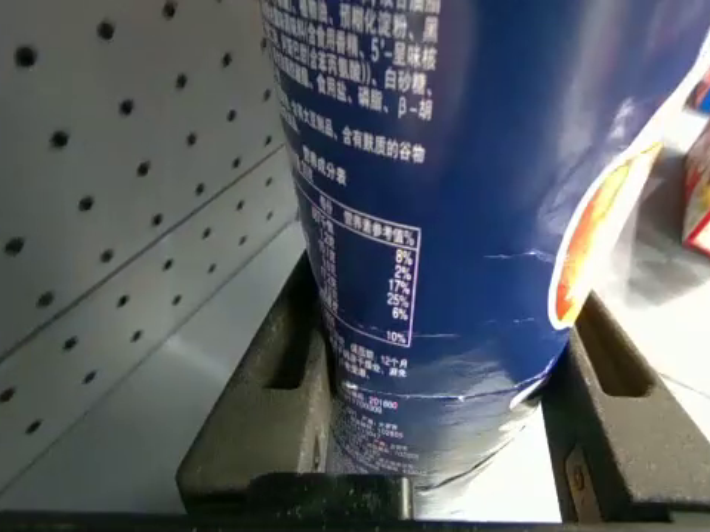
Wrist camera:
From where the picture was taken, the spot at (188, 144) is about 0.203 metres away.
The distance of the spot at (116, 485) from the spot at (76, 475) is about 0.015 metres.
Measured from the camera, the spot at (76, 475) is 0.188 metres away.
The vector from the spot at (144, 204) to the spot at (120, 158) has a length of 0.023 metres.
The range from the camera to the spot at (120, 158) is 0.173 metres.
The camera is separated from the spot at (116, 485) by 0.188 metres.
